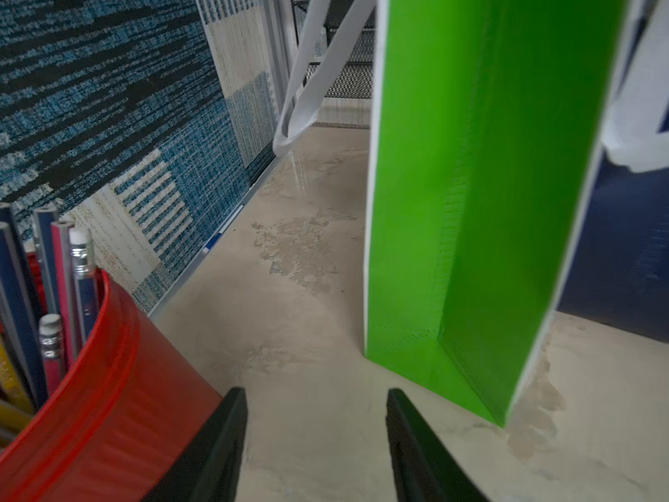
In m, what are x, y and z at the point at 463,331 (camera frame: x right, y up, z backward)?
(0.075, -0.044, -0.171)

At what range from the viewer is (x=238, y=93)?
41.9cm

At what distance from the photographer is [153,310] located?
339mm

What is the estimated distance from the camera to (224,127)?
0.403 meters

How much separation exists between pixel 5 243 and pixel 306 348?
0.198 m

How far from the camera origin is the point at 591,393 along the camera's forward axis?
213 millimetres

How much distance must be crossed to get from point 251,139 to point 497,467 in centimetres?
48.5

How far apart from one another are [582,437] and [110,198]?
0.427m

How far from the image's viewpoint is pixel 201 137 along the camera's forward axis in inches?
14.41

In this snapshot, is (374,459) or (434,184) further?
(374,459)

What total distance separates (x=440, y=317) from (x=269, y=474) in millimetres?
151

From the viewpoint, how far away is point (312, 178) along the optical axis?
426 millimetres

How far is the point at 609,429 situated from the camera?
198 mm

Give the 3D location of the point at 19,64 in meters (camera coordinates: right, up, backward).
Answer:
(-0.233, 0.129, -0.190)

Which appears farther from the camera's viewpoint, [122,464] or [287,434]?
[287,434]

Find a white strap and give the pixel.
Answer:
(296, 87)

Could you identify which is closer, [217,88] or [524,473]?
[524,473]

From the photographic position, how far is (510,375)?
0.154 m
